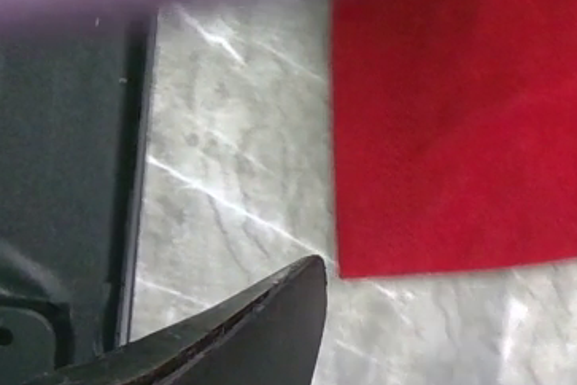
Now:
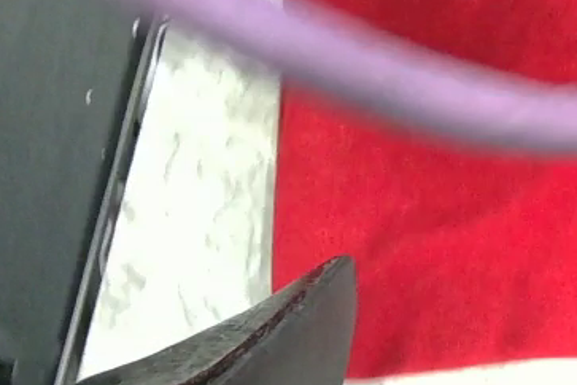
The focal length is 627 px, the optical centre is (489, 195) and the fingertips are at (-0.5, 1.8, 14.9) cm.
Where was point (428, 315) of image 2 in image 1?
[507, 204]
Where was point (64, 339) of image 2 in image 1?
[118, 282]
